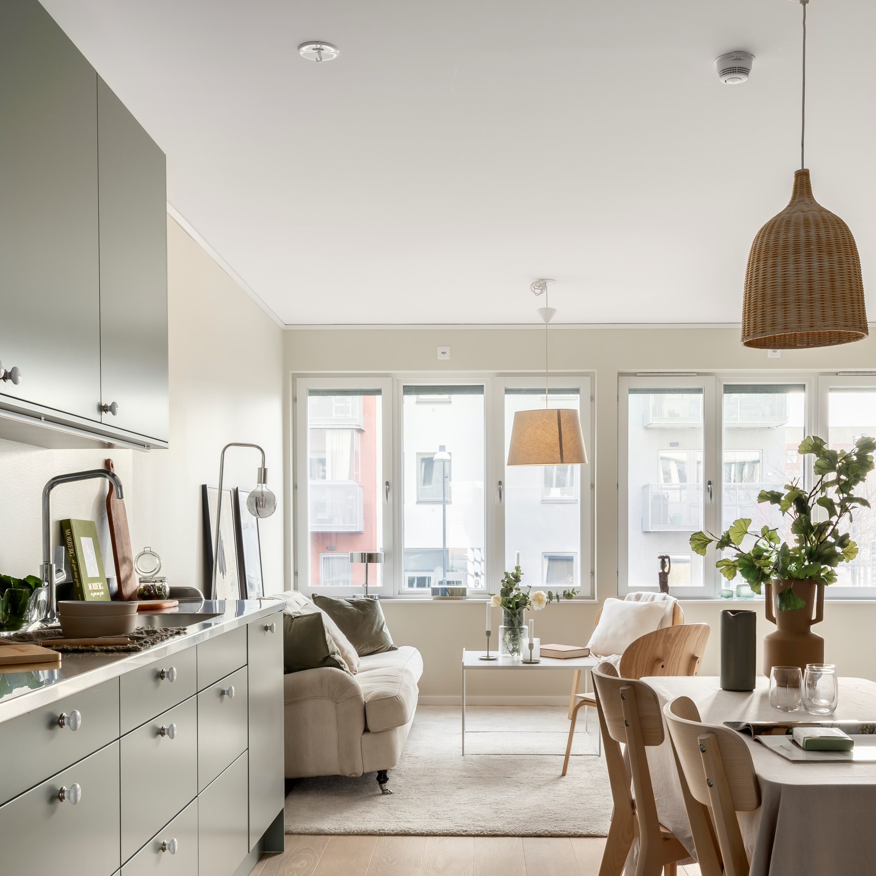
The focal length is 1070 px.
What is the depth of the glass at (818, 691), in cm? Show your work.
Endpoints: (819, 663), (819, 713)
Real span ~ 11.7 cm
Span in pixels = 713 - 663 = 50 px
Distance = focal length * real span / span in pixels = 1070 * 11.7 / 50 = 250.4 cm
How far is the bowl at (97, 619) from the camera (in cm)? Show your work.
Endpoints: (59, 619), (136, 619)
Real span ~ 19.2 cm
Span in pixels = 136 - 59 = 77 px
Distance = focal length * real span / span in pixels = 1070 * 19.2 / 77 = 266.8 cm
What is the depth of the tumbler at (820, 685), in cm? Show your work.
Endpoints: (820, 663), (820, 713)
Real span ~ 11.7 cm
Span in pixels = 713 - 663 = 50 px
Distance = focal length * real span / span in pixels = 1070 * 11.7 / 50 = 250.4 cm
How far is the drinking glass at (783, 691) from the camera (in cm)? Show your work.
Endpoints: (785, 666), (785, 711)
Real span ~ 11.1 cm
Span in pixels = 711 - 666 = 45 px
Distance = focal length * real span / span in pixels = 1070 * 11.1 / 45 = 263.9 cm
